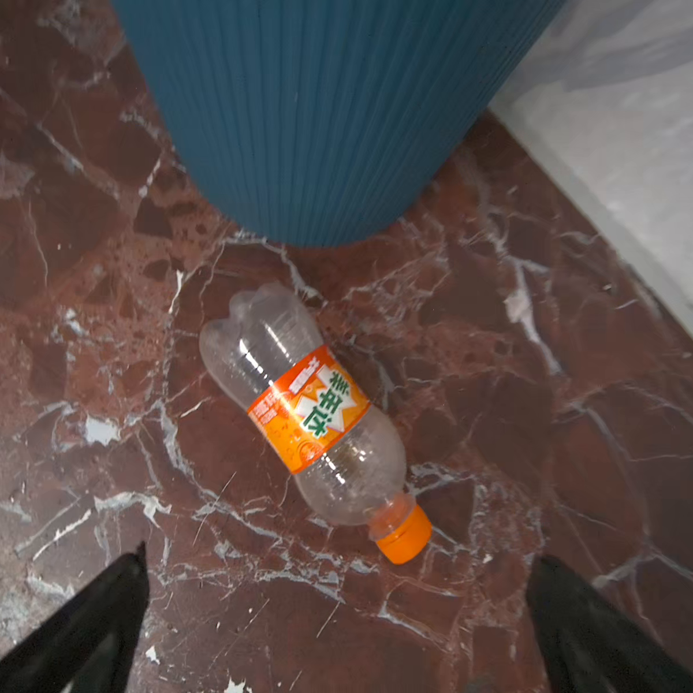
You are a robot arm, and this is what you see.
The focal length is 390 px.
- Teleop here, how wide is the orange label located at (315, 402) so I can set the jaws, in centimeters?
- Looks like 5.2 cm.
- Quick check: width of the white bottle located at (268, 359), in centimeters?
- That'd be about 5.2 cm.
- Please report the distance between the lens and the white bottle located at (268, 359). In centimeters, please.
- The depth is 19.7 cm.
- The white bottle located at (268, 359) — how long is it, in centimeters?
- Somewhere around 15.6 cm.
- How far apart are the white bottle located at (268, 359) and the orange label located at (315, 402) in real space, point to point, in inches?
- I get 1.2 in.
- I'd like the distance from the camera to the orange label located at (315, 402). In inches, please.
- Roughly 7.6 in from the viewpoint.
